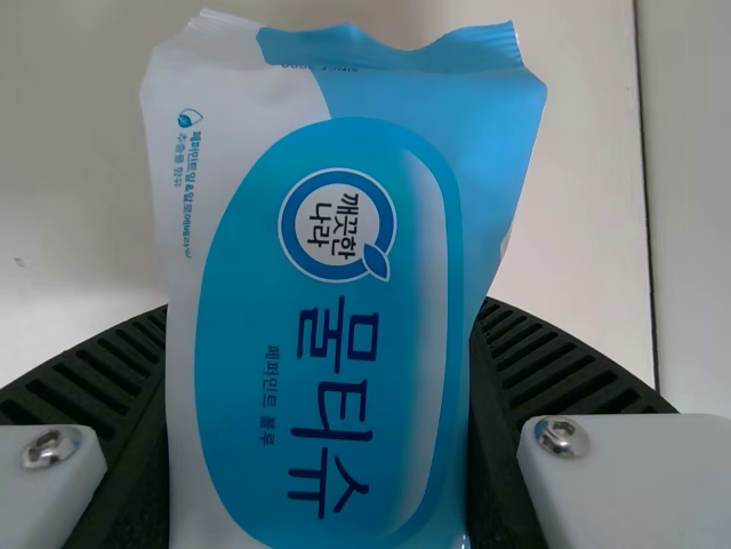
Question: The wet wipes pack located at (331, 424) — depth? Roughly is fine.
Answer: The wet wipes pack located at (331, 424) lies at roughly 3 inches from the camera.

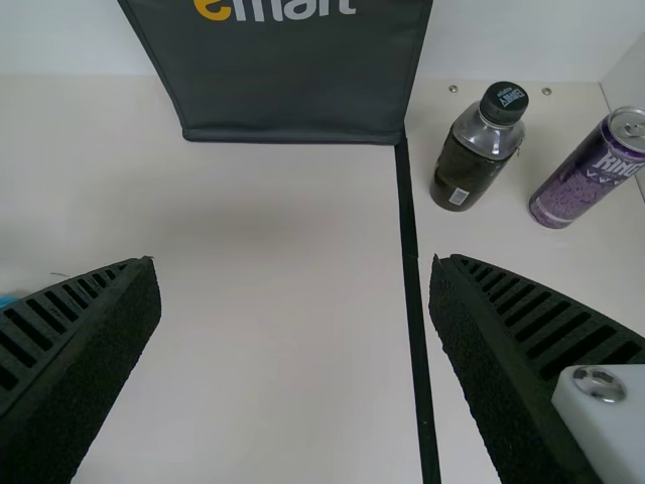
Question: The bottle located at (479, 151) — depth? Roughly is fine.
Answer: The bottle located at (479, 151) lies at roughly 16 inches from the camera.

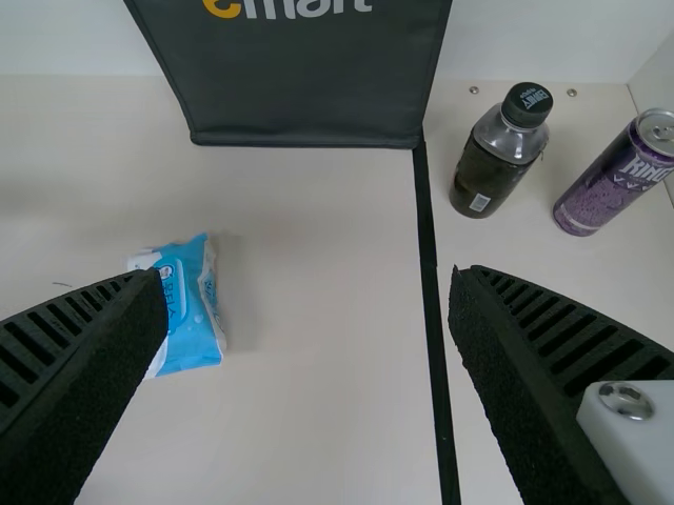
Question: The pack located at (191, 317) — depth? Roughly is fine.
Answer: The pack located at (191, 317) lies at roughly 15 inches from the camera.

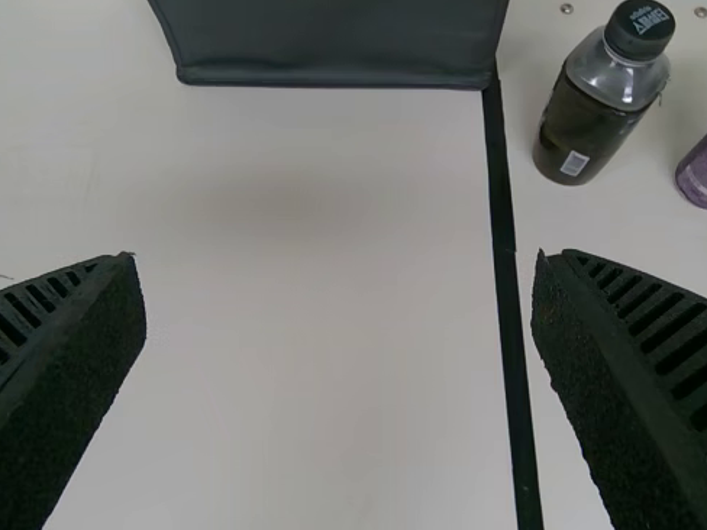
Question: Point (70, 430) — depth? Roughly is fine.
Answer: Point (70, 430) lies at roughly 3 inches from the camera.

